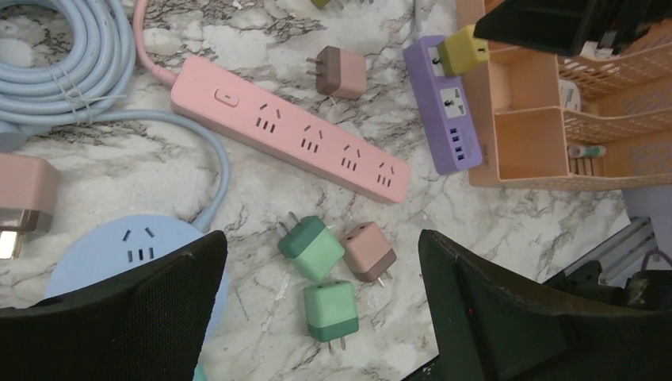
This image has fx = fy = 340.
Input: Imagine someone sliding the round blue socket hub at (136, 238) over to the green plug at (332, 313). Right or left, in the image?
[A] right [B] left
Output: A
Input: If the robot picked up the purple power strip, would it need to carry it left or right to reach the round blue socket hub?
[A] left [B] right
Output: A
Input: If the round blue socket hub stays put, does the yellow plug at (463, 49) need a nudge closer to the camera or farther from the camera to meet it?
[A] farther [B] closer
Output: B
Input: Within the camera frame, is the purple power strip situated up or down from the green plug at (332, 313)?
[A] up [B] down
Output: A
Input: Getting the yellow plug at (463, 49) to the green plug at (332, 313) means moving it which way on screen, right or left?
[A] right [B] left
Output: B
